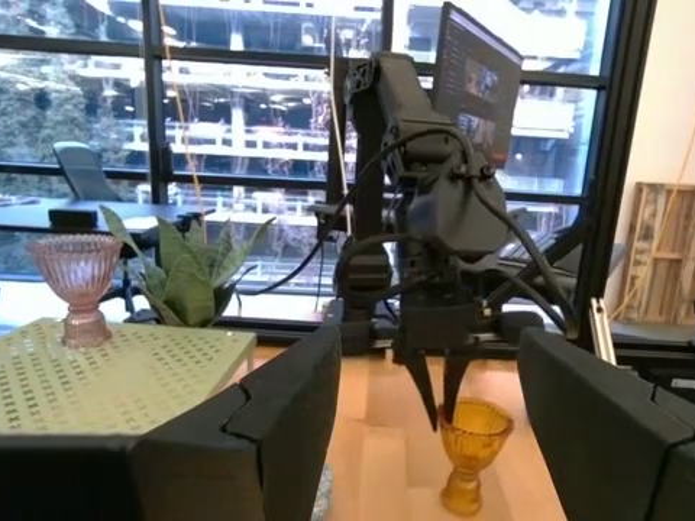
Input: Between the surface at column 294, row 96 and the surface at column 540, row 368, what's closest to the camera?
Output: The surface at column 540, row 368 is in front.
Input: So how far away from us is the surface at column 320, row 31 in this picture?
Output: About 3.06 m.
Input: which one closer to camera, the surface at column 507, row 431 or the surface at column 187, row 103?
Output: The surface at column 507, row 431, it seems.
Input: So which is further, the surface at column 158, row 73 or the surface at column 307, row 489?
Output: That would be the surface at column 158, row 73.
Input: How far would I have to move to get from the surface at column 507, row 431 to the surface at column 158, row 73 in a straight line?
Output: I'd say 3.38 m.
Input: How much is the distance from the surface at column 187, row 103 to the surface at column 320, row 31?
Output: It's about 1.01 m.
